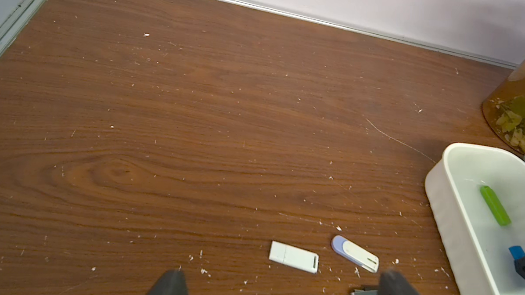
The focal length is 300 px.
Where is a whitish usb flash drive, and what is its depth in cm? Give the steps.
Location: (346, 248)
Edges: (332, 240), (378, 266)
Size in pixels = √((378 − 332)² + (266 − 240)²) = 53 px
Real size ≈ 6.0 cm
Distance = focal length × real size ÷ size in pixels = 300 × 6.0 ÷ 53 = 34.0 cm
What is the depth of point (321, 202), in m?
0.383
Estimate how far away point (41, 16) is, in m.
0.439
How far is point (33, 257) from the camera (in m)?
0.272
